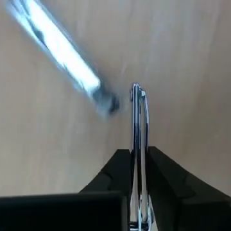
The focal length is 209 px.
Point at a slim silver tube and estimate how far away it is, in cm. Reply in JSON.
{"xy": [57, 45], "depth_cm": 11.2}
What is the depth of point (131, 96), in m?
0.12
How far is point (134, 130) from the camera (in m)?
0.12
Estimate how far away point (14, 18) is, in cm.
11.0
